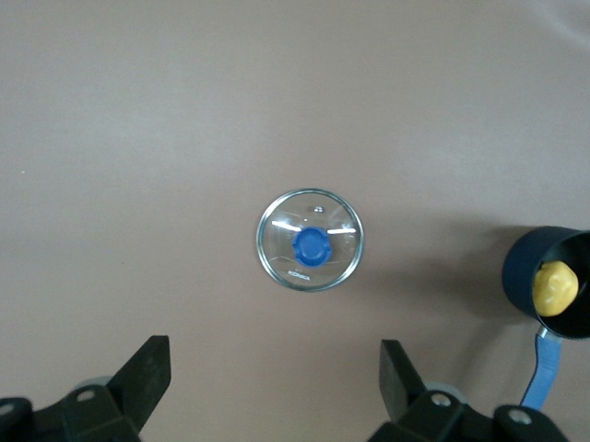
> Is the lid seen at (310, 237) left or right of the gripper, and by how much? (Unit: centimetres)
2.8 cm right
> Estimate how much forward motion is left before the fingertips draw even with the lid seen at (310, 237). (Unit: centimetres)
36.7 cm
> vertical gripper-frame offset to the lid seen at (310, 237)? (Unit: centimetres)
1.2 cm up
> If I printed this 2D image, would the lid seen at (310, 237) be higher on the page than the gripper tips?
yes
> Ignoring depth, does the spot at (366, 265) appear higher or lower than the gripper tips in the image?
higher
